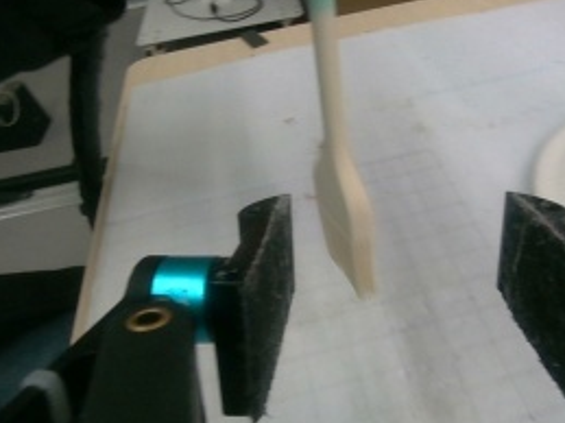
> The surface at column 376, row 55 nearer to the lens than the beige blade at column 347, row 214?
nope
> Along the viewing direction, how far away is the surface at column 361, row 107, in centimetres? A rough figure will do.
40
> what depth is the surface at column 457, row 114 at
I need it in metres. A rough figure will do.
0.36
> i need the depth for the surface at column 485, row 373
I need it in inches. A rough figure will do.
9
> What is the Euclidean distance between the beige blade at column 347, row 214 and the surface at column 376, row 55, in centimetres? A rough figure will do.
35
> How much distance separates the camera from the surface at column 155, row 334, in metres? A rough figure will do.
0.07
